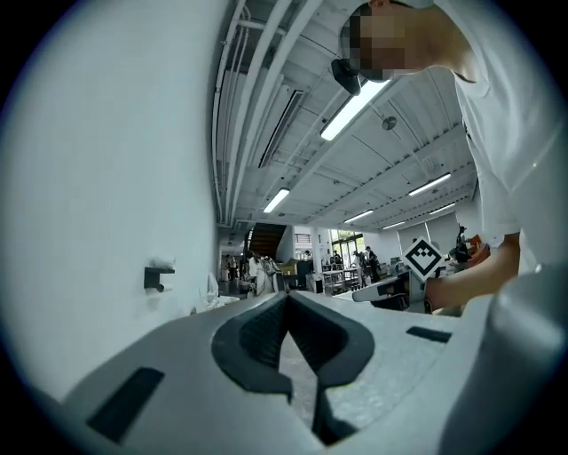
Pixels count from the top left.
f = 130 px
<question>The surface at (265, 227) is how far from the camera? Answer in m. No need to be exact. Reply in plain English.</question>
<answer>The distance between the lens and the surface at (265, 227) is 4.77 meters.</answer>
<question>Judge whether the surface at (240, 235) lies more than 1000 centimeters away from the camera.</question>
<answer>No</answer>
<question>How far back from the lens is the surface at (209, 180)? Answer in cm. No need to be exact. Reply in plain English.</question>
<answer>In this image, the depth of the surface at (209, 180) is roughly 196 centimeters.</answer>
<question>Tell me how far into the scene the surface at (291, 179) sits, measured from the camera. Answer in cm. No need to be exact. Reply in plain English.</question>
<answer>The range from the camera to the surface at (291, 179) is 282 centimeters.</answer>
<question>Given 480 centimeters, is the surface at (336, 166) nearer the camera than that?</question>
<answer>Yes</answer>
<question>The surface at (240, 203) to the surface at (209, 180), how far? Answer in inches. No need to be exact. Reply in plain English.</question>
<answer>The surface at (240, 203) and the surface at (209, 180) sit about 68 inches from each other.</answer>
